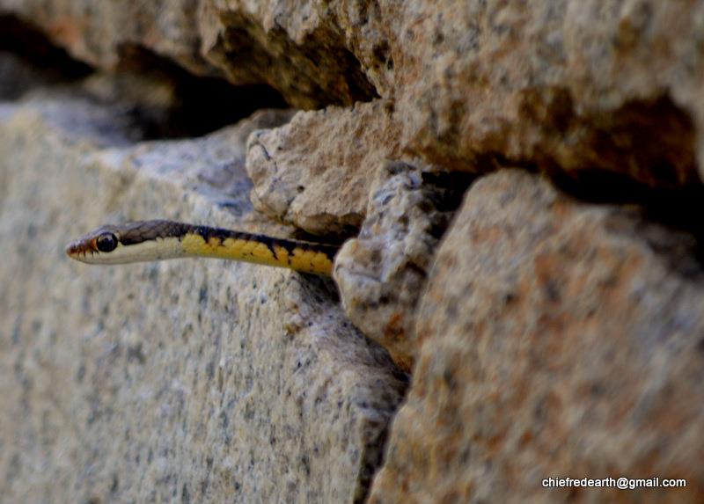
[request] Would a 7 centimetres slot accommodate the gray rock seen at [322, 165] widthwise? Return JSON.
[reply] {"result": true}
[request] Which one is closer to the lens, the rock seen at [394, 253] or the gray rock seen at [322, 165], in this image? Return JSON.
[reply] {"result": "rock"}
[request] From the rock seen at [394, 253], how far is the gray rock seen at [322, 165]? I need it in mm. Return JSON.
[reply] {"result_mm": 46}
